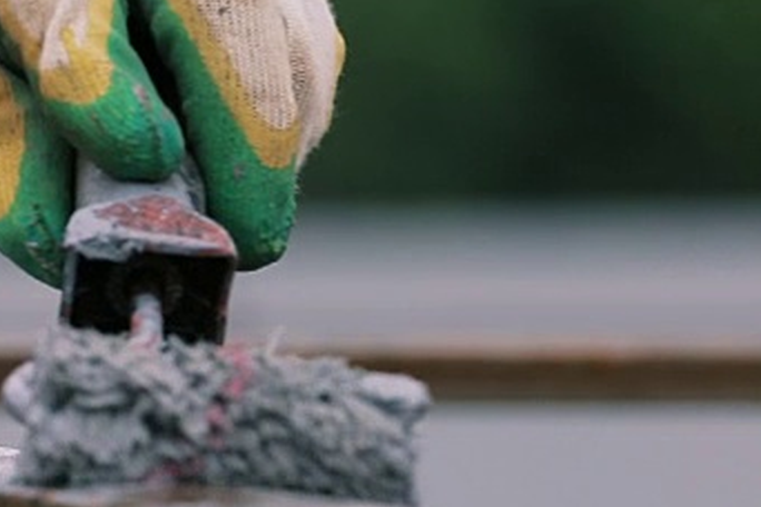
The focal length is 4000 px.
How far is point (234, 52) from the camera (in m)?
0.950
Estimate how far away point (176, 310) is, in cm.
91.8
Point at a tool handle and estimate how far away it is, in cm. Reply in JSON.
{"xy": [127, 192], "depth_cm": 92.9}
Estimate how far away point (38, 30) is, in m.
0.960
